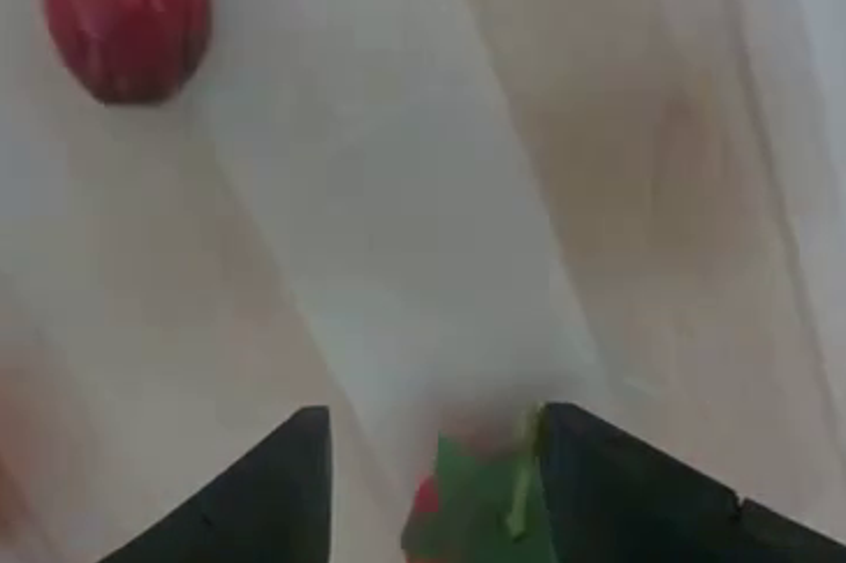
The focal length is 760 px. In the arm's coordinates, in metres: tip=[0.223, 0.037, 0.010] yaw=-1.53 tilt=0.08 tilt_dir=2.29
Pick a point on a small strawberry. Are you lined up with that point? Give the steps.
Small strawberry: pixel (485, 554)
Going straight down, the gripper lands at: (435, 353)
Gap right in the picture: about 0.008 m
Gap up in the picture: about -0.022 m
Picture right, in the arm's axes = (cos(yaw), sin(yaw)) = (cos(-1.53), sin(-1.53)) = (0.041, -0.999)
Picture up, in the arm's axes = (-sin(yaw), cos(yaw)) = (0.999, 0.041)
Move = gap right * picture right + gap up * picture up = 0.008 * (0.041, -0.999) + (-0.022) * (0.999, 0.041) = (-0.022, -0.009) m
Target = tip + move = (0.223, 0.037) + (-0.022, -0.009) = (0.201, 0.028) m
Length of the move = sqrt((-0.022)^2 + (-0.009)^2) = 0.024 m
Lined up (within 0.02 m)? 0.024 >= 0.02, so no
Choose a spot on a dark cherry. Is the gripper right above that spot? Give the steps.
Dark cherry: pixel (124, 5)
Going straight down, the gripper lands at: (435, 353)
Gap right in the picture: about -0.042 m
Gap up in the picture: about 0.058 m
Picture right, in the arm's axes = (cos(yaw), sin(yaw)) = (cos(-1.53), sin(-1.53)) = (0.041, -0.999)
Picture up, in the arm's axes = (-sin(yaw), cos(yaw)) = (0.999, 0.041)
Move = gap right * picture right + gap up * picture up = -0.042 * (0.041, -0.999) + 0.058 * (0.999, 0.041) = (0.056, 0.044) m
Target = tip + move = (0.223, 0.037) + (0.056, 0.044) = (0.279, 0.081) m
Length of the move = sqrt(0.056^2 + 0.044^2) = 0.071 m
Lined up (within 0.02 m)? 0.071 >= 0.02, so no
